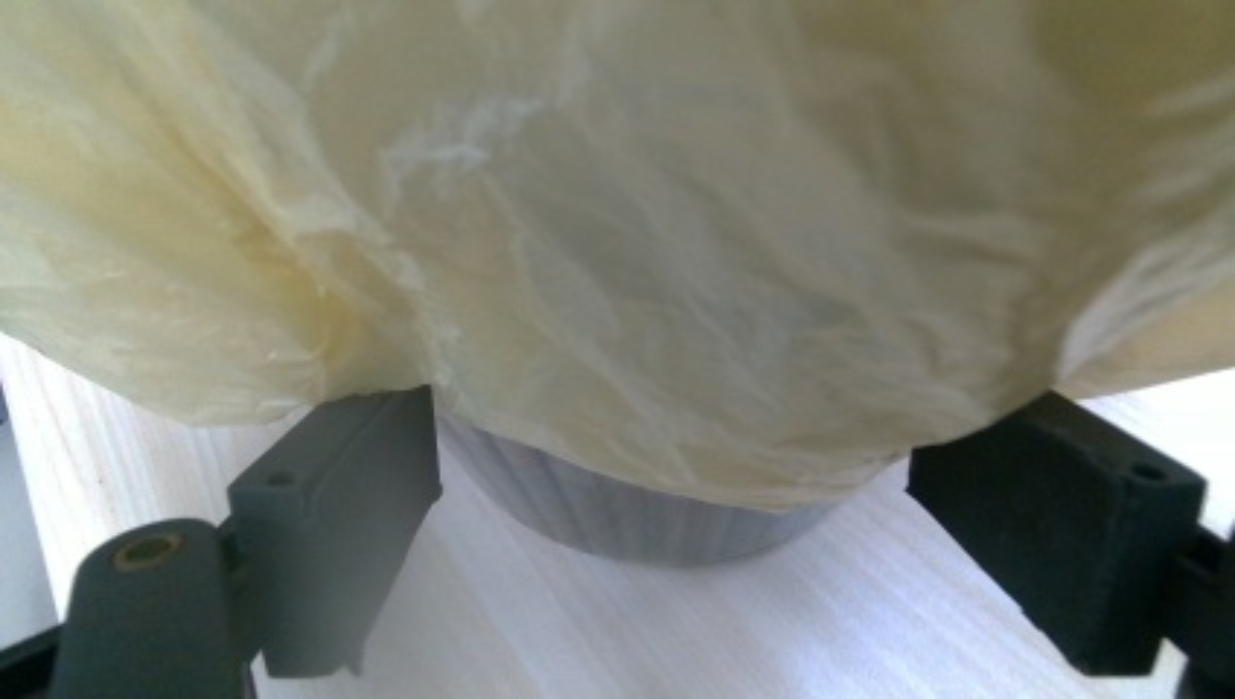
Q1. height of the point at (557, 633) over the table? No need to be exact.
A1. 0.00 meters.

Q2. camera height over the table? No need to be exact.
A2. 0.20 meters.

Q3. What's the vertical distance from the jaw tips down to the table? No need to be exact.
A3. 0.11 meters.

